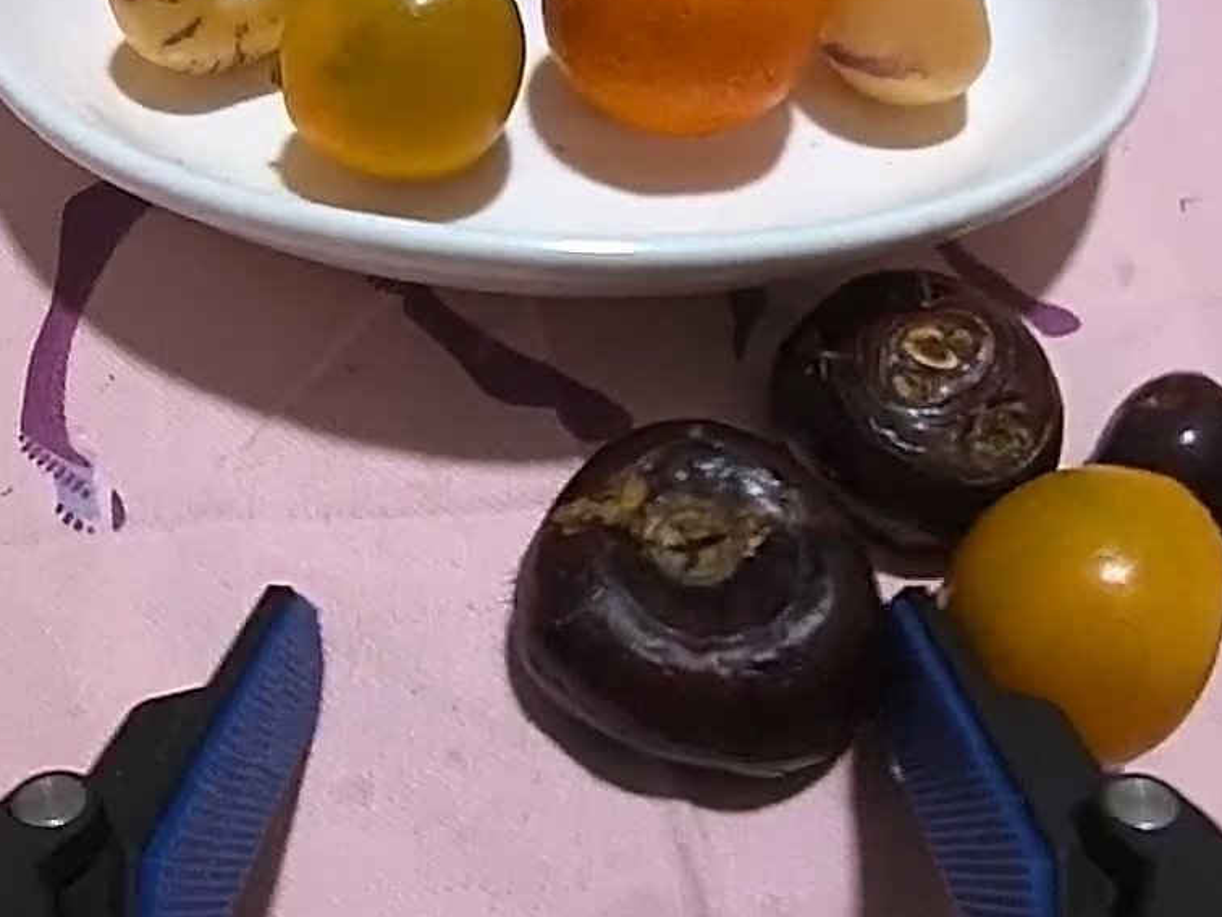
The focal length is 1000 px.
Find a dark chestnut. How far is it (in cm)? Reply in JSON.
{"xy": [699, 594], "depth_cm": 11.0}
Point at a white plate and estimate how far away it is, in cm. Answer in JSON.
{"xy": [1030, 68], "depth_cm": 18.3}
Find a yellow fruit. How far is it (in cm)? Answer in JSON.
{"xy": [1090, 610], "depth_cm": 9.6}
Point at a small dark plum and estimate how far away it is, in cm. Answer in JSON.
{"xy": [1179, 452], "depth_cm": 12.0}
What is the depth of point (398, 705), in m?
0.119
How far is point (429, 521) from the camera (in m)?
0.135
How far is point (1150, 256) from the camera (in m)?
0.176
